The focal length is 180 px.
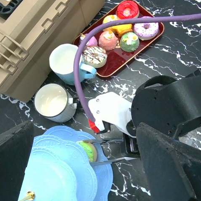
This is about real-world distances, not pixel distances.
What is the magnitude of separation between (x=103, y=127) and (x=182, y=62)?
0.38 meters

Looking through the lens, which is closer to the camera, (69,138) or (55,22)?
(55,22)

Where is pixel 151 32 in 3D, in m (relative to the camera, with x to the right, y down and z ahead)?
(0.142, -0.190, 0.522)

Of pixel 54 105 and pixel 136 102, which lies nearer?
pixel 136 102

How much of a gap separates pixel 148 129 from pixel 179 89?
2.26 inches

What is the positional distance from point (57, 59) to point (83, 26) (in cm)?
18.2

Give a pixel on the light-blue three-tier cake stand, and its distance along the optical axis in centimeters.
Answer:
(50, 168), 28.5 centimeters

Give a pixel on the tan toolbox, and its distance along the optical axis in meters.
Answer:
(4,42), 0.349 meters

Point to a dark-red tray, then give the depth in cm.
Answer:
(119, 63), 53.8 cm

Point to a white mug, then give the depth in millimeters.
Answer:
(53,100), 439 millimeters

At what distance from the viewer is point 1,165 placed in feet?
0.29

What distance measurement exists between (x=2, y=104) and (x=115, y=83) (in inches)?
14.05

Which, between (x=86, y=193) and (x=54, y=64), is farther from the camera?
(x=54, y=64)

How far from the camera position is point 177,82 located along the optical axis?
0.16m

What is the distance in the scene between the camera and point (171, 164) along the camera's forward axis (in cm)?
8.9

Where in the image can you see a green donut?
(90, 150)

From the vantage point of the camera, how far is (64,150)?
0.39m

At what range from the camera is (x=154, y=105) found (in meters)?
0.18

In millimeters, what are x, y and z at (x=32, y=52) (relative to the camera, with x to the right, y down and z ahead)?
(-150, -106, 393)

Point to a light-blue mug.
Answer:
[65,63]

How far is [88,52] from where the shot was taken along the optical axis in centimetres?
51.0

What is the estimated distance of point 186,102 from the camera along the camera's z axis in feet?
0.52

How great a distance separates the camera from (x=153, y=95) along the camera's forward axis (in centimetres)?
17.7
